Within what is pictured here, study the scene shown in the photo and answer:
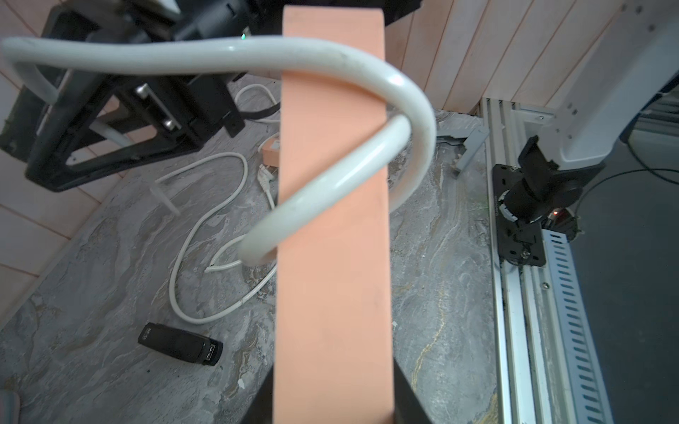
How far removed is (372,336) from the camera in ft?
0.20

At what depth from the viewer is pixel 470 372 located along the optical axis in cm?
32.0

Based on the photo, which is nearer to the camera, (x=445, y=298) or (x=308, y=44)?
(x=308, y=44)

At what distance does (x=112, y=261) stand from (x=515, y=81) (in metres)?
0.88

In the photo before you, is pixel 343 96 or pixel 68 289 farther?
pixel 68 289

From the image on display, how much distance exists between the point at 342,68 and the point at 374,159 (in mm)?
25

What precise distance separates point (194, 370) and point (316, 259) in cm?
36.7

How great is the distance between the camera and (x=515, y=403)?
0.997 feet

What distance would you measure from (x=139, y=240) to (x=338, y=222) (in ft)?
1.60

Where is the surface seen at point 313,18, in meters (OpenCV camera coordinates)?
(-0.006, -0.055, 0.070)

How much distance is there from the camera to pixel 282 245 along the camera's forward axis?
0.06 meters

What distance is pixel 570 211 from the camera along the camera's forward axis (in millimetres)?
437

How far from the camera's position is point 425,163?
79 mm

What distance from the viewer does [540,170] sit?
332 millimetres

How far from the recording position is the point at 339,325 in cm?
6.0

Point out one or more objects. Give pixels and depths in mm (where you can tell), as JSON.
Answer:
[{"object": "power strip", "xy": [332, 256], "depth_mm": 62}, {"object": "white cord", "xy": [330, 63]}]

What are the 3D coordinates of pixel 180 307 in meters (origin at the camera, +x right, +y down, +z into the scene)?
(-0.230, 0.128, 0.360)

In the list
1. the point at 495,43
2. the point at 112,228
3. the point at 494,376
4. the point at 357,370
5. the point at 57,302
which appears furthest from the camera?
the point at 495,43
